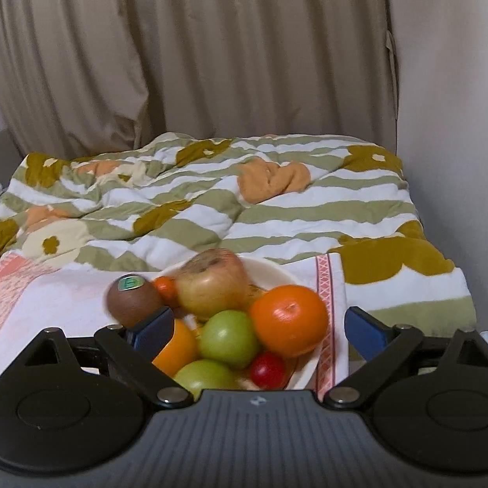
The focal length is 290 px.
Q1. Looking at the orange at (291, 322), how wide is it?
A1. About 5.7 cm.

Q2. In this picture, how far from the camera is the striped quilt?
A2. About 85.4 cm.

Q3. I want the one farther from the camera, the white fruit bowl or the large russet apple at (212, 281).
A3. The white fruit bowl.

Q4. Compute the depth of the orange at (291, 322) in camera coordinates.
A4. About 20.8 cm.

